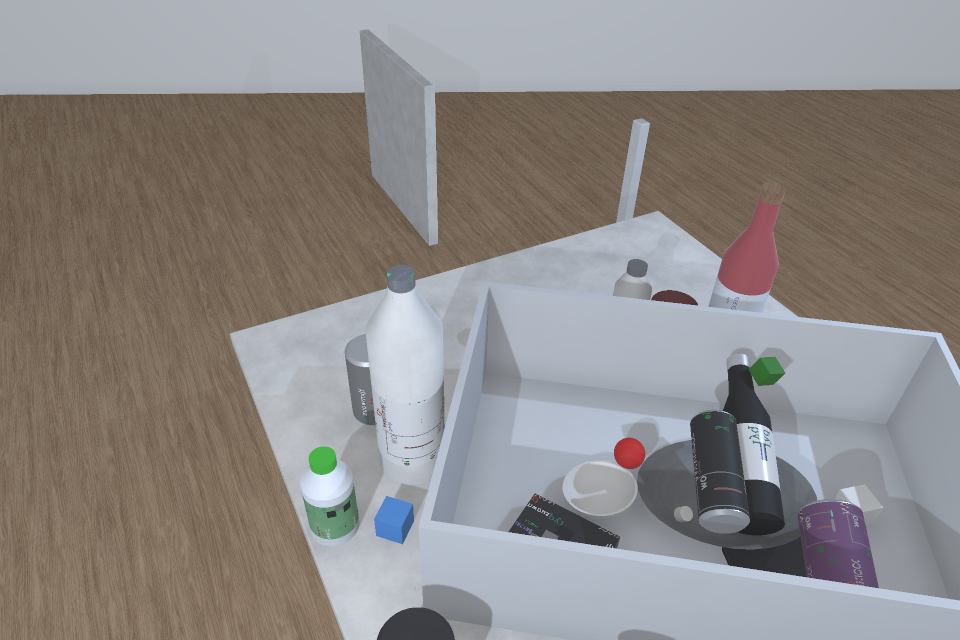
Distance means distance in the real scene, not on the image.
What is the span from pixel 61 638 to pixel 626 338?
1.313 m

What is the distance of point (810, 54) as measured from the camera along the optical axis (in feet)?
11.869

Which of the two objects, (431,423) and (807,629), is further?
(431,423)

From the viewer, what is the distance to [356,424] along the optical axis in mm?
1011

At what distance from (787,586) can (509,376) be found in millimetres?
518

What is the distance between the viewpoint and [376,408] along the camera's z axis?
867 millimetres

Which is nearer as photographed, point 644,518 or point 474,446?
point 644,518

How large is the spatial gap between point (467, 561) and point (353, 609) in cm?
17.8

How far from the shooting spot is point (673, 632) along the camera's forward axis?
73.6cm

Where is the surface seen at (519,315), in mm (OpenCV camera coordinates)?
(56, -6, 1008)

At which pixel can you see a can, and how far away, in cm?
(718, 472), 78.7 cm

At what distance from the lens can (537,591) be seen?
728 mm

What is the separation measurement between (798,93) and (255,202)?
2779mm

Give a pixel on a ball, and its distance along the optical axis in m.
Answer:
(629, 453), 0.898 m

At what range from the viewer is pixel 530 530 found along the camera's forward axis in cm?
85.4

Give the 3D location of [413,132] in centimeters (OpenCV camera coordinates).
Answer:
(-22.1, -62.4, 237.9)

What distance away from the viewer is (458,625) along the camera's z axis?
79.0cm

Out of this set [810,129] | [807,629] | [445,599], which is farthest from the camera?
[810,129]

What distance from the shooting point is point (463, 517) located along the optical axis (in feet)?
2.931
